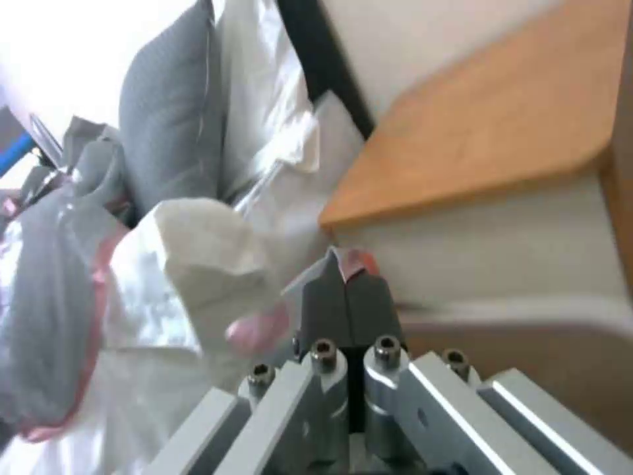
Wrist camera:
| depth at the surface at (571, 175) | 26.7 cm |
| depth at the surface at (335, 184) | 67.4 cm |
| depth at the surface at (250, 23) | 64.9 cm |
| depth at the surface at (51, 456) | 36.4 cm |
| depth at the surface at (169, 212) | 36.8 cm |
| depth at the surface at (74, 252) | 38.0 cm |
